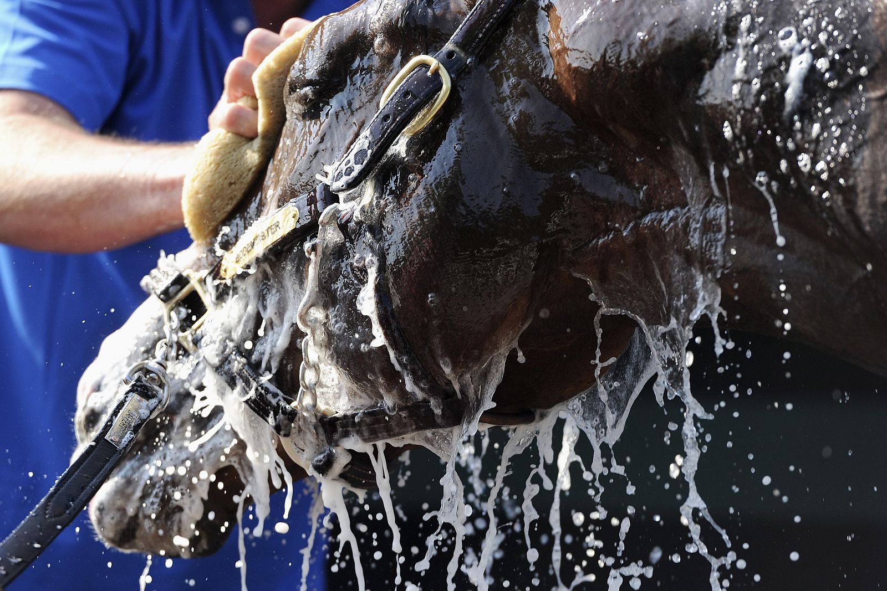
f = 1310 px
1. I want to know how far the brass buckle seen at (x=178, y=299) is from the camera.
42.1 inches
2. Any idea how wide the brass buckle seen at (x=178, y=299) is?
1.5 inches
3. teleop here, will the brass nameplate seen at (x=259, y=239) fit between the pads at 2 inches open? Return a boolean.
True
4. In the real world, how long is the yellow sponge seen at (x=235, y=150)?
7.5 inches
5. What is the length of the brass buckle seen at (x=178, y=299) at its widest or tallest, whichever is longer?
2.4 inches
